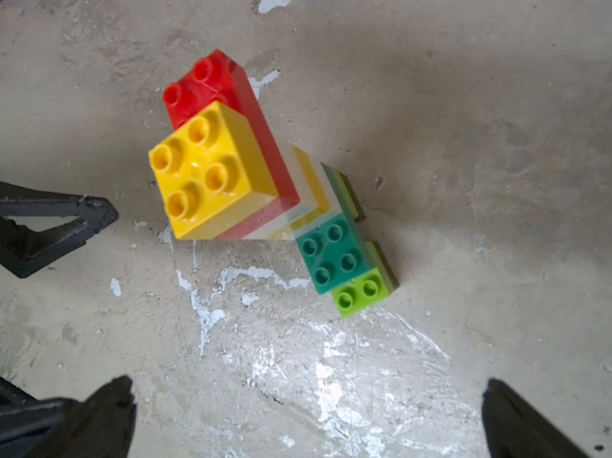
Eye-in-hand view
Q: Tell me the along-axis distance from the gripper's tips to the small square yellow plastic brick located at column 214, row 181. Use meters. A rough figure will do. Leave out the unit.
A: 0.04
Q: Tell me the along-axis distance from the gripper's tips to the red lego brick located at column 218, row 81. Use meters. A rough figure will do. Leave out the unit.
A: 0.08
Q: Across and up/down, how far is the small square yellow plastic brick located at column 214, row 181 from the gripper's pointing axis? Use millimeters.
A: left by 27, then up by 42
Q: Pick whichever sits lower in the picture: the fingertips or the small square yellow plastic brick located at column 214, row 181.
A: the fingertips
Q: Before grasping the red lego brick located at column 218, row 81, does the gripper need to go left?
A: yes
